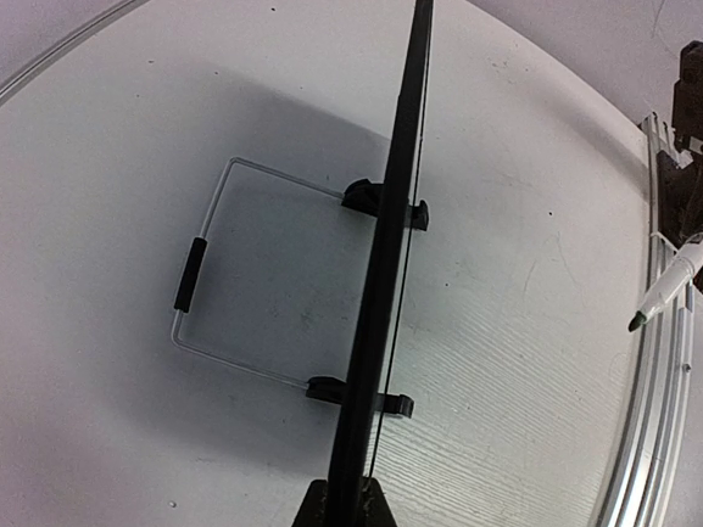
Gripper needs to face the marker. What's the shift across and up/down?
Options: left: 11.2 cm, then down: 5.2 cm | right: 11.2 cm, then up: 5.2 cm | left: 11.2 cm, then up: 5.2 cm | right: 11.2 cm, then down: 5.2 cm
right: 11.2 cm, then up: 5.2 cm
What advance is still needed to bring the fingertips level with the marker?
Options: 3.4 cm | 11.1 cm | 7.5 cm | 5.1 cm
3.4 cm
